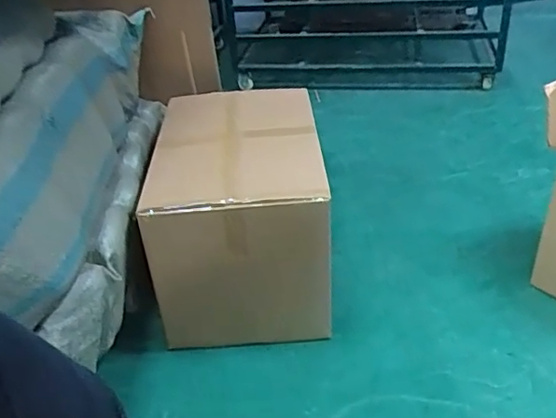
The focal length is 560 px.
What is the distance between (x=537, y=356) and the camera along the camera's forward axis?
4.122 ft

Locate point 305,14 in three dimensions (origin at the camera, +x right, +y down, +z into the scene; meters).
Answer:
(0.118, -0.835, 2.408)

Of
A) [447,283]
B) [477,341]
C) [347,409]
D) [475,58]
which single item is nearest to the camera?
[347,409]

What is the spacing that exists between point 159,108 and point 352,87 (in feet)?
3.71

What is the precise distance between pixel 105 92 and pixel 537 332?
1.16m

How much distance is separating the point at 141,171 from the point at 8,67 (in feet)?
1.28

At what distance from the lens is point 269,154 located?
4.460 ft

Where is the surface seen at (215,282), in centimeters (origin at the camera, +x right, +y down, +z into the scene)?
(-13.3, 15.4, 118.2)

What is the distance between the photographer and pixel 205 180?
1.31 meters

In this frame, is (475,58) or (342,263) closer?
(342,263)

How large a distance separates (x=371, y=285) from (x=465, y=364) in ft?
1.00

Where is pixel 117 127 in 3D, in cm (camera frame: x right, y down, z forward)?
(-37.8, -19.2, 131.8)

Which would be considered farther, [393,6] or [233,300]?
[393,6]

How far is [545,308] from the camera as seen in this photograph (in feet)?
4.46

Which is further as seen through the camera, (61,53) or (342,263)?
(342,263)

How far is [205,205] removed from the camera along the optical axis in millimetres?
1134

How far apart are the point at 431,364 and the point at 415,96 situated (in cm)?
148.3

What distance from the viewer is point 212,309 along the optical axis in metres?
1.21

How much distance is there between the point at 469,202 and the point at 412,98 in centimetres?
87.1

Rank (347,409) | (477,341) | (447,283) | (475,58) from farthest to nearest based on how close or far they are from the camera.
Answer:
(475,58), (447,283), (477,341), (347,409)

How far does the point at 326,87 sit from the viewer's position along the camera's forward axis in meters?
2.50

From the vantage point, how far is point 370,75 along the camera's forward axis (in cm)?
245.3

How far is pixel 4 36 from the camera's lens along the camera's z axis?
1.10m
